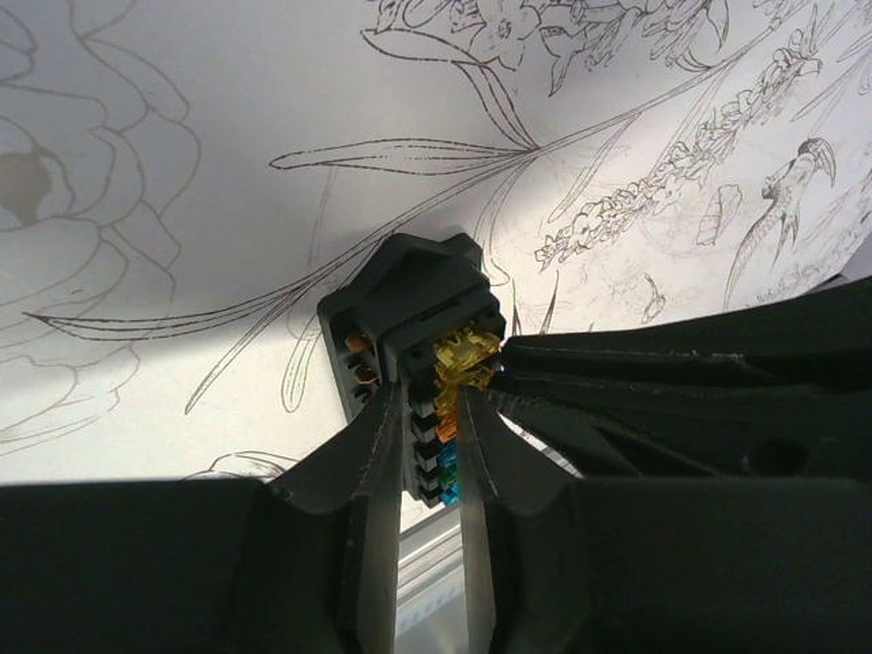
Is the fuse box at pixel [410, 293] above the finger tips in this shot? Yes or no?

Yes.

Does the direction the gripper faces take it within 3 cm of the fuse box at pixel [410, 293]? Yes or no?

Yes.

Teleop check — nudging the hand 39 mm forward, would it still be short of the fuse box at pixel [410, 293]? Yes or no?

No.

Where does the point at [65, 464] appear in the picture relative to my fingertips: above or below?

Below.

